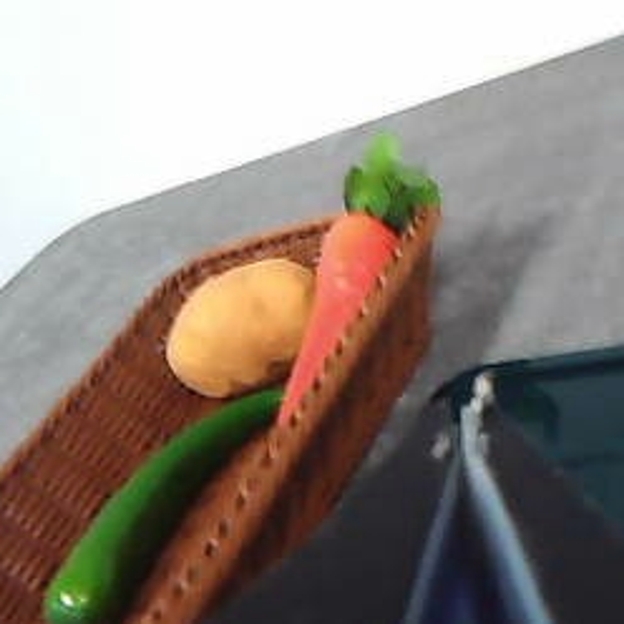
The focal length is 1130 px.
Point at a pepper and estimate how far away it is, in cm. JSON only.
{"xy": [99, 579], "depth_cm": 48.1}
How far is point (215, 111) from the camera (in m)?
0.995
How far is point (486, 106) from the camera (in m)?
0.838
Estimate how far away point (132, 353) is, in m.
0.607
